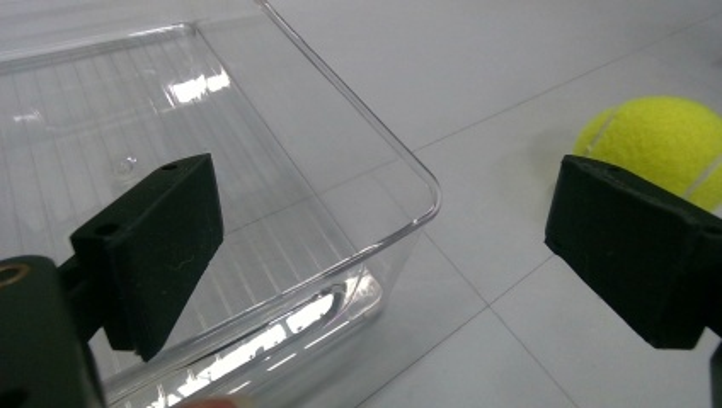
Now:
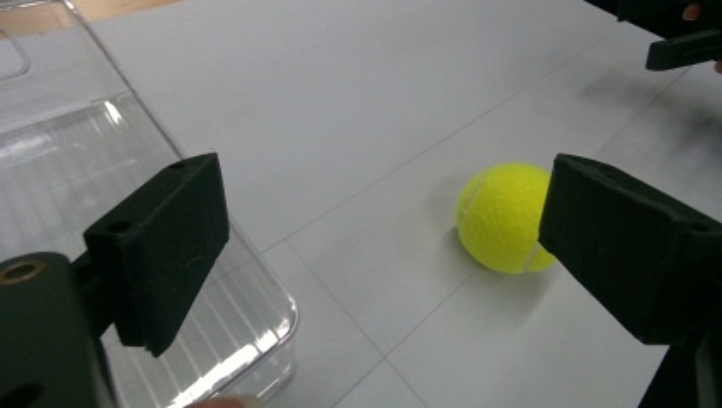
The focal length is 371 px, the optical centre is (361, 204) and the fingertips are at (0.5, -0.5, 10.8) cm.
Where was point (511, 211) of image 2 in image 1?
[662, 142]
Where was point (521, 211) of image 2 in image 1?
[677, 142]
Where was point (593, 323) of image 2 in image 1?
out of view
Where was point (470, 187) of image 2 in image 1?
[597, 122]
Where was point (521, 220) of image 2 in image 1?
[676, 152]
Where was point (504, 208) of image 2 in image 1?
[651, 139]
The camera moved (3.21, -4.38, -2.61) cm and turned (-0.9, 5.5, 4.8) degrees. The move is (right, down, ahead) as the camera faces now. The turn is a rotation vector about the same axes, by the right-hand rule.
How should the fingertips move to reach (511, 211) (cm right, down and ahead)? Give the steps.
In image 1: (662, 142)
Lens distortion: small
Without the rotation = (662, 142) rotated by (0.9, -5.5, -4.8) degrees = (602, 118)
Shift in y = 118 - 211 = -93 px
Pixels from centre = 118 - 204 = -86 px
Depth = (focal length × move down - pixels from centre × move ahead) / shift = (371 × (-4.38) - (-86) × (-2.61)) / (-93) = (-1624.98 - 224.46) / (-93) = -1849.44 / (-93) = 19.9 cm
Right of the camera = (x - centre x) × depth / focal length = (511 - 361) × 19.9 / 371 = 8.0 cm
Down from the camera = (y - centre y) × depth / focal length = (211 - 204) × 19.9 / 371 = 0.4 cm
From the fingertips = (right, down, depth) - fingertips = (8.0, 0.4, 19.9) - (0.5, -0.5, 10.8) = (7.5, 0.9, 9.1) cm
Between the fingers? no
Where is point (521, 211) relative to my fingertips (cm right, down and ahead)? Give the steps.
In image 1: (677, 142)
Lens distortion: small
Without the rotation = (677, 142) rotated by (0.9, -5.5, -4.8) degrees = (615, 118)
Shift in x = 615 - 521 = 94 px
Pixels from centre = 615 - 361 = 254 px
Depth = (focal length × move right - pixels from centre × move ahead) / shift = (371 × 3.21 - 254 × (-2.61)) / 94 = (1190.91 - (-662.94)) / 94 = 1853.85 / 94 = 19.7 cm
Right of the camera = (x - centre x) × depth / focal length = (521 - 361) × 19.7 / 371 = 8.5 cm
Down from the camera = (y - centre y) × depth / focal length = (211 - 204) × 19.7 / 371 = 0.4 cm
From the fingertips = (right, down, depth) - fingertips = (8.5, 0.4, 19.7) - (0.5, -0.5, 10.8) = (8.0, 0.9, 8.9) cm
Between the fingers? no
